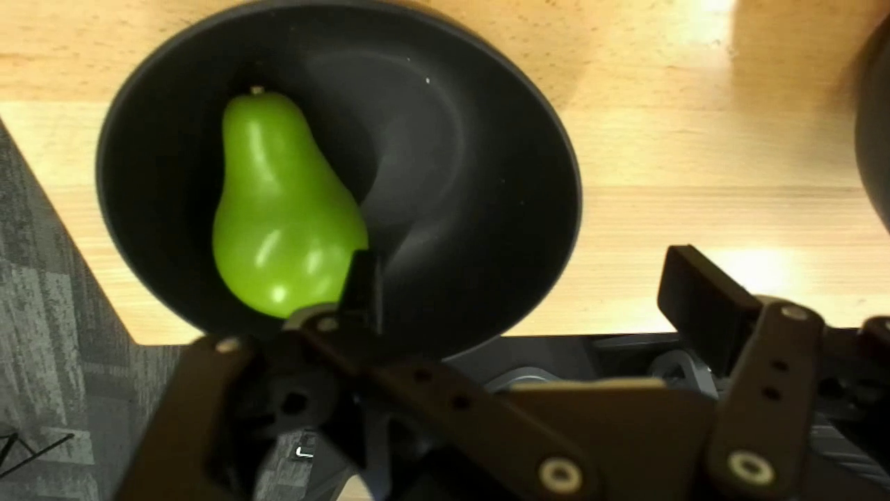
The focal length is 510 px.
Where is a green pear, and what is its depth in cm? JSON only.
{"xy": [285, 209], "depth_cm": 19.3}
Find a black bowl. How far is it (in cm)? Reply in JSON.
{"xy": [487, 181], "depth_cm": 22.2}
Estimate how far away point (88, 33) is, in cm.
19.3
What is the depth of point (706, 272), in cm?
13.7
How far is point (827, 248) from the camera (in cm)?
26.1
